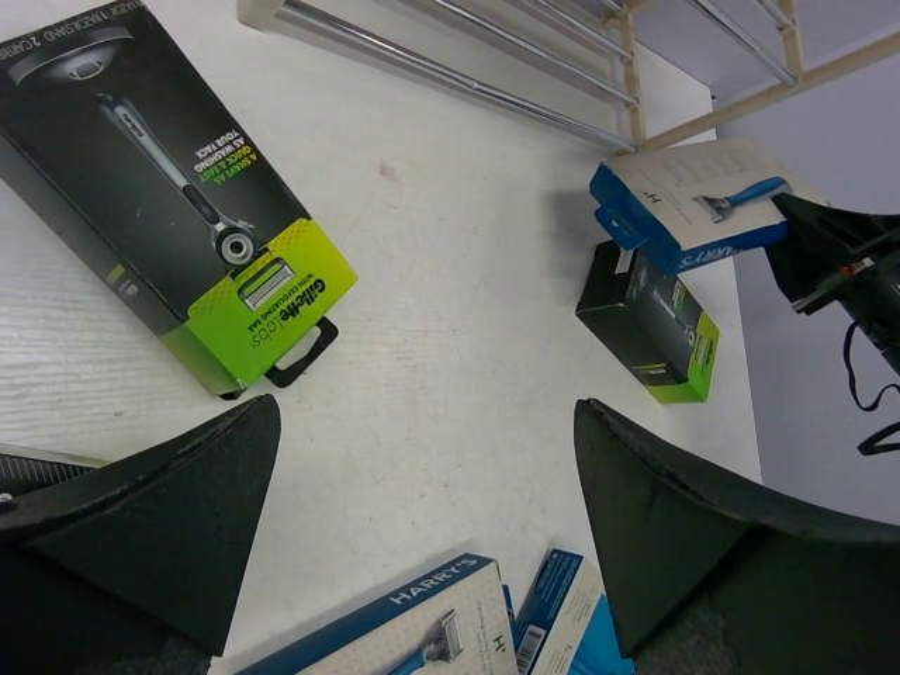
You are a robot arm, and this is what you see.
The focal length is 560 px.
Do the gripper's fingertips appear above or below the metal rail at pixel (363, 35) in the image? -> below
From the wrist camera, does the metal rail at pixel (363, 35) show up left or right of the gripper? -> left
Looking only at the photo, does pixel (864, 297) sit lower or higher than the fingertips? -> higher
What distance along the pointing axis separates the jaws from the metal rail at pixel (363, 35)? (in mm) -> approx. 349 millimeters
